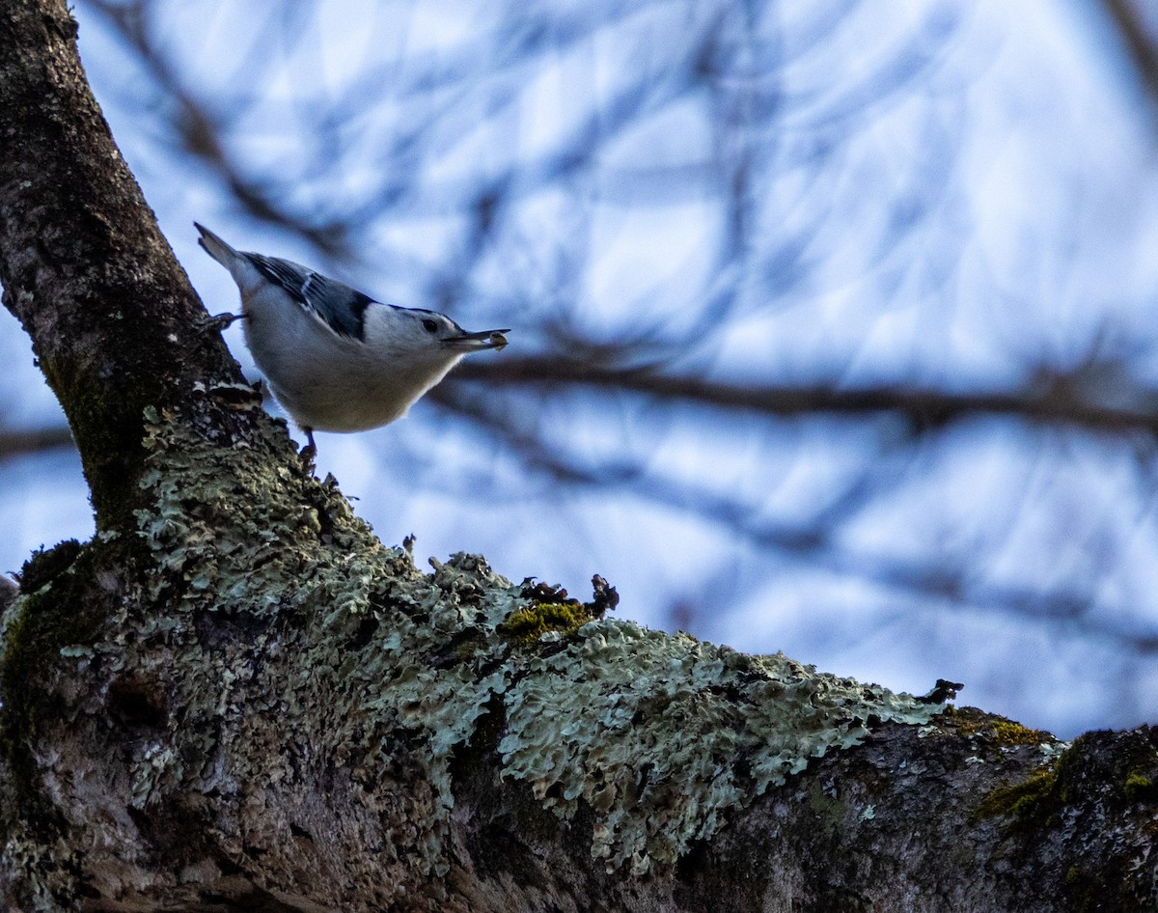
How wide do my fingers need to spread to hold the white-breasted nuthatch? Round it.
7 cm.
